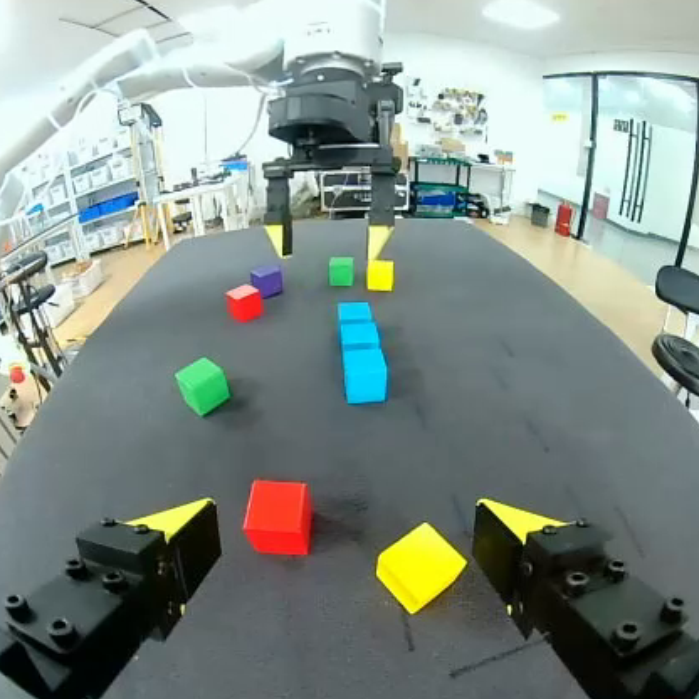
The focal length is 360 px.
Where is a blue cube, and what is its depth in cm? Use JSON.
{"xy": [365, 363], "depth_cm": 26.5}
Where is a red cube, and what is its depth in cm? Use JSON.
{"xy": [278, 506], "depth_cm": 17.0}
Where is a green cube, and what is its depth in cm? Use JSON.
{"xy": [204, 385], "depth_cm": 25.2}
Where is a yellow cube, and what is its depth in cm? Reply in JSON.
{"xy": [420, 565], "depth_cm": 14.4}
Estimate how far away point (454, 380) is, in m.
0.297
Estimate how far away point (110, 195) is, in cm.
320.6
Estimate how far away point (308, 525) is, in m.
0.183
